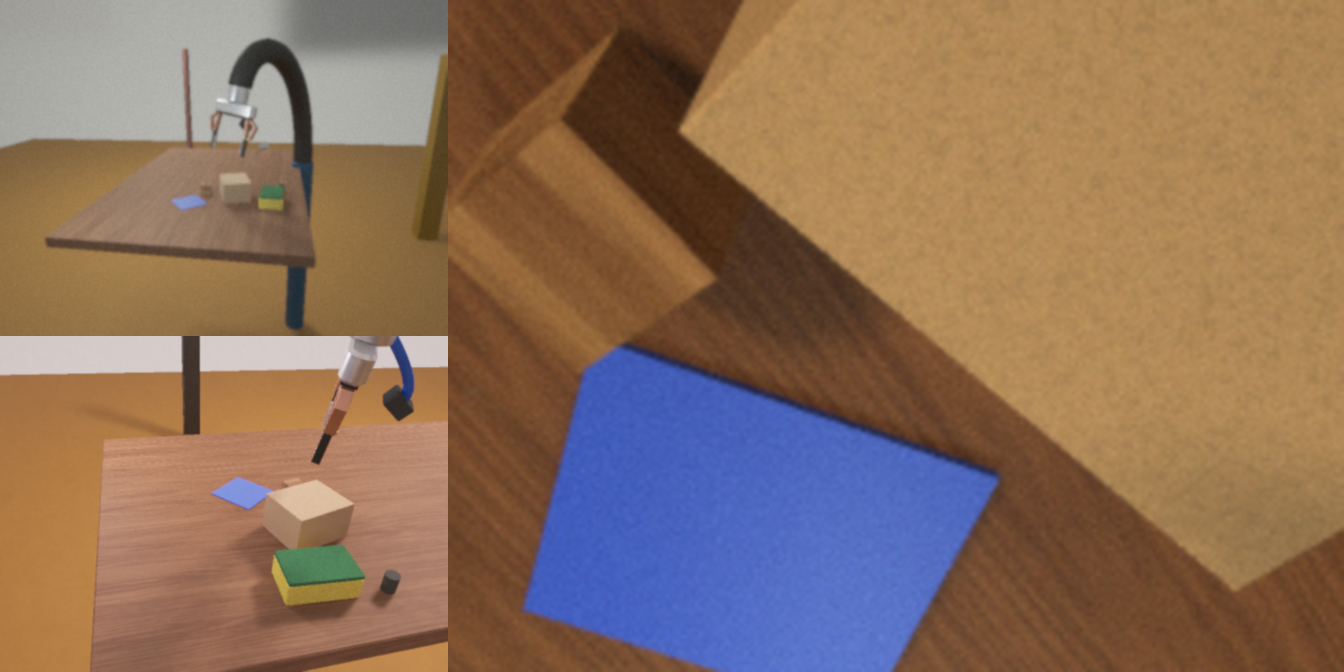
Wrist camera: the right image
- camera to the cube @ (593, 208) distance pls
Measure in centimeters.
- Close to 20.8 centimeters.
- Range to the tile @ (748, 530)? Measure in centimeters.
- That's 28.7 centimeters.
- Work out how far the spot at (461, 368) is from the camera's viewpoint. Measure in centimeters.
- Depth: 27.3 centimeters.
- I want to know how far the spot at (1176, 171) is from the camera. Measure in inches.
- Roughly 6.3 inches from the viewpoint.
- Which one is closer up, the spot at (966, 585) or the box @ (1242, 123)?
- The box @ (1242, 123) is nearer the lens.
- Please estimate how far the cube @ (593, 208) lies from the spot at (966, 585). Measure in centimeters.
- Around 12.7 centimeters, point to point.
